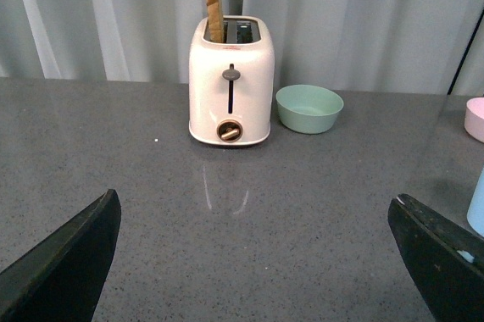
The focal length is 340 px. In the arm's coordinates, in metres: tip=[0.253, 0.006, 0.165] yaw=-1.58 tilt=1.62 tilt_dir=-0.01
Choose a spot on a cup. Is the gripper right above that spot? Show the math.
Cup: pixel (481, 208)
Spot straight below the gripper: below the picture
Gap right in the picture ≈ 0.309 m
Gap up in the picture ≈ 0.236 m
Picture right, in the arm's axes = (cos(yaw), sin(yaw)) = (cos(-1.58), sin(-1.58)) = (-0.009, -1.000)
Picture up, in the arm's axes = (-sin(yaw), cos(yaw)) = (1.000, -0.009)
Move = gap right * picture right + gap up * picture up = 0.309 * (-0.009, -1.000) + 0.236 * (1.000, -0.009) = (0.233, -0.311) m
Target = tip + move = (0.253, 0.006) + (0.233, -0.311) = (0.486, -0.305) m
Distance to move = sqrt(0.233^2 + (-0.311)^2) = 0.389 m
Lined up (within 0.02 m)? 0.389 >= 0.02, so no
